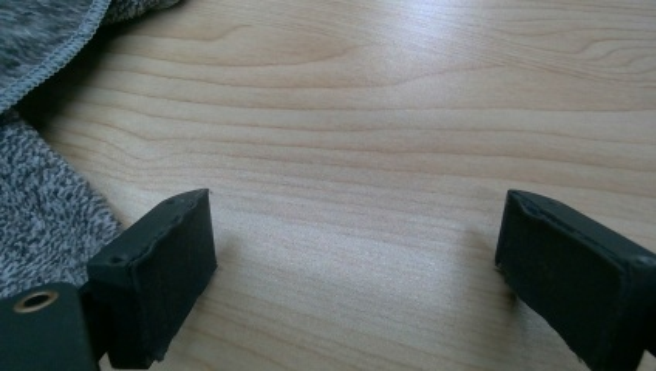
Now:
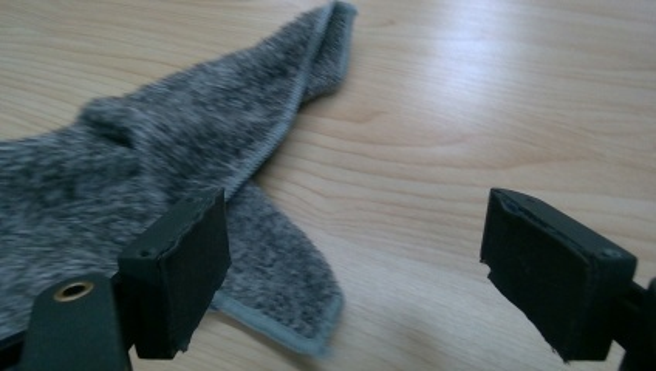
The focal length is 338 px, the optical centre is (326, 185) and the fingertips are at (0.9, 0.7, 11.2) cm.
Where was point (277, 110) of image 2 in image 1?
[69, 22]
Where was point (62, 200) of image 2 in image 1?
out of view
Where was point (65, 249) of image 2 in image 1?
out of view
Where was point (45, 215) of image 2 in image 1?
out of view
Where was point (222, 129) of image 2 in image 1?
out of view
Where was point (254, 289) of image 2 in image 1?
[4, 278]
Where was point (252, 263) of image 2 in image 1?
[8, 240]
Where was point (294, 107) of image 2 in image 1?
[97, 17]
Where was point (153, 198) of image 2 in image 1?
out of view
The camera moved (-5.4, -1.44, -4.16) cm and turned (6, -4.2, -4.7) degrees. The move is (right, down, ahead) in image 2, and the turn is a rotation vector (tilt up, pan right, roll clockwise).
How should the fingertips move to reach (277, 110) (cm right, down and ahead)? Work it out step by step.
Same point in image 1: (69, 22)
Lens distortion: small
Without the rotation = (69, 22) rotated by (-6, 4.2, 4.7) degrees = (127, 53)
Parallax in x = 127 - 277 = -150 px
Pixels from centre = 127 - 326 = -199 px
Depth = (focal length * move right - pixels from centre * move ahead) / parallax = (338 * (-5.4) - (-199) * (-4.16)) / (-150) = (-1825.2 - 827.84) / (-150) = -2653.04 / (-150) = 17.7 cm
Right of the camera = (x - centre x) * depth / focal length = (277 - 326) * 17.7 / 338 = -2.6 cm
Down from the camera = (y - centre y) * depth / focal length = (110 - 185) * 17.7 / 338 = -3.9 cm
Offset = (right, down, depth) - fingertips = (-2.6, -3.9, 17.7) - (0.9, 0.7, 11.2) = (-3.5, -4.6, 6.5) cm
Between the fingers? no
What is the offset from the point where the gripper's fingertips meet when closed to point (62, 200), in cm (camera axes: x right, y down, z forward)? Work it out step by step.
Same point in image 1: out of view, so can't triangulate
Depth ~ 14.6 cm
Right of the camera ~ -11.6 cm
Down from the camera ~ 0.7 cm
Offset = (right, down, depth) - fingertips = (-11.6, 0.7, 14.6) - (0.9, 0.7, 11.2) = (-12.5, 0.0, 3.4) cm
Between the fingers? no
